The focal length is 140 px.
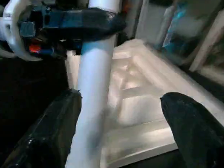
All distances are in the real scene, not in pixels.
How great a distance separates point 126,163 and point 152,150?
0.184 feet

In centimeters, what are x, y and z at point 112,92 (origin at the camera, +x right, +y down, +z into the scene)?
(0.0, 2.2, 36.7)

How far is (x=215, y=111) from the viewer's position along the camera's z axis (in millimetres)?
389

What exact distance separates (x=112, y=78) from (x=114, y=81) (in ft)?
0.054

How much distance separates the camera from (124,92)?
1.222 feet

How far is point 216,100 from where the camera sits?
0.447 metres

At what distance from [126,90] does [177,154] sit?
183mm

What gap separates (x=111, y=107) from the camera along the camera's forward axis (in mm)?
324

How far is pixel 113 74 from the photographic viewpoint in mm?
452

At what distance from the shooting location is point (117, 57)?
1.814ft

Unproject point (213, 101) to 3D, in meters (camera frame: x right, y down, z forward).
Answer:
(0.302, 0.052, 0.426)

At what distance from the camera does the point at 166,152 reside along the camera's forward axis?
0.894 feet

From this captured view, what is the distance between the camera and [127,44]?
0.658 meters

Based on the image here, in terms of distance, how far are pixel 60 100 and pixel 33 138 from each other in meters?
0.024

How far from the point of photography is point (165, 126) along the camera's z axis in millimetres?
307

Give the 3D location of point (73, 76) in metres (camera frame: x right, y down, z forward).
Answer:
(-0.106, -0.020, 0.399)
